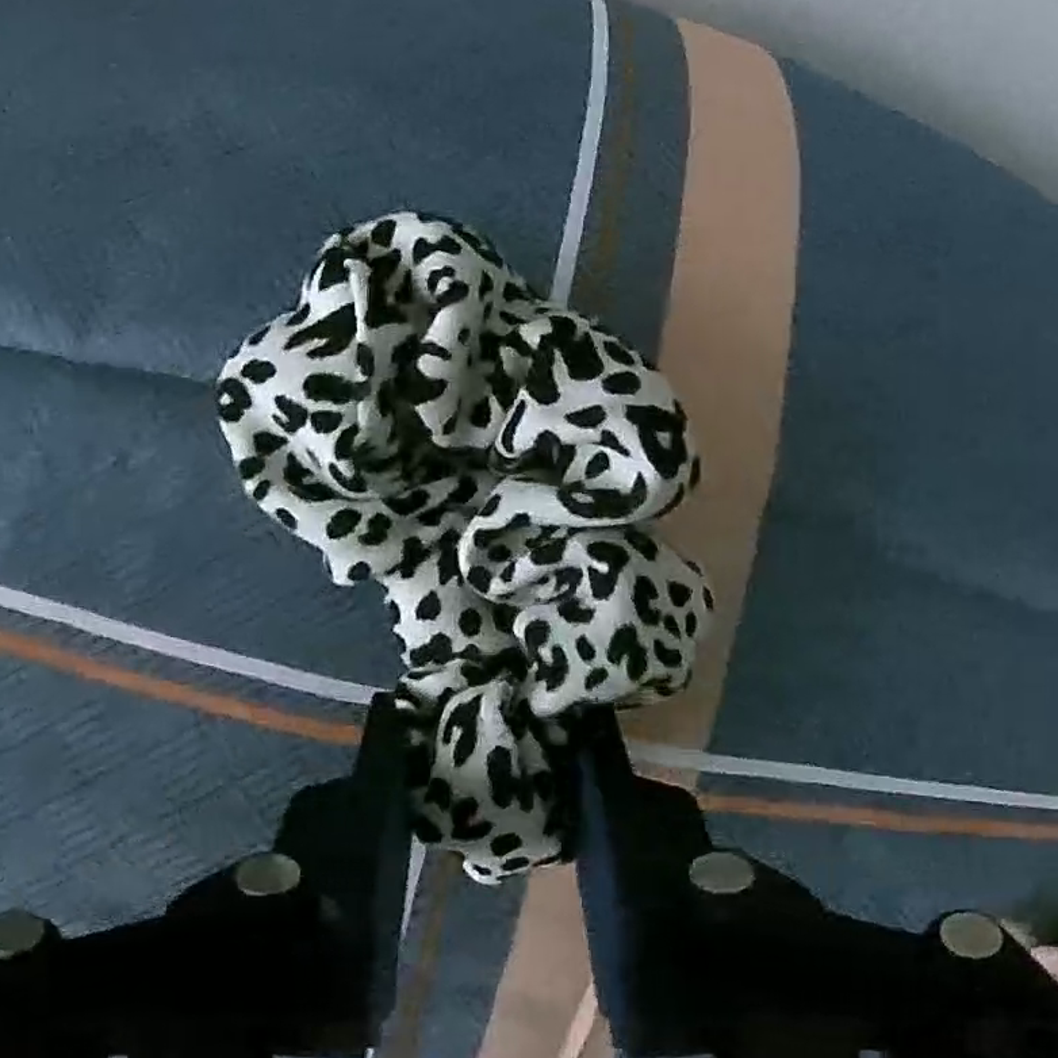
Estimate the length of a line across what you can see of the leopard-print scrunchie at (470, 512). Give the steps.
True span ≈ 4.6 cm
Edges: (377, 585), (690, 427)
Span in pixels = sqrt((690 - 377)^2 + (585 - 427)^2) = 351 px
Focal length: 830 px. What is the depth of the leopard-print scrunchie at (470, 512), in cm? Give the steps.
Distance = focal length * true span / span in pixels = 830 * 4.6 / 351 = 10.9 cm
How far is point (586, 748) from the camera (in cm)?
10.1
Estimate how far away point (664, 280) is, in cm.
14.8
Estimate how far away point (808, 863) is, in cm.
13.7
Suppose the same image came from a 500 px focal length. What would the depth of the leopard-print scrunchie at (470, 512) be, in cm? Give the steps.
Distance = focal length * true span / span in pixels = 500 * 4.6 / 351 = 6.6 cm
